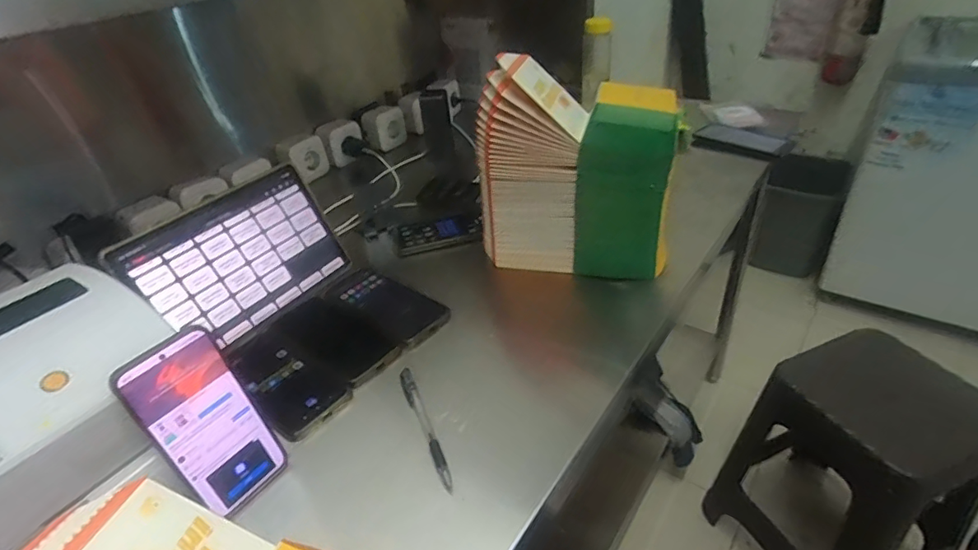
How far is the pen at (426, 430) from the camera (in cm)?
52.1
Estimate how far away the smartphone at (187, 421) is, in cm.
44.3
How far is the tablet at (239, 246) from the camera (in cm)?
65.7
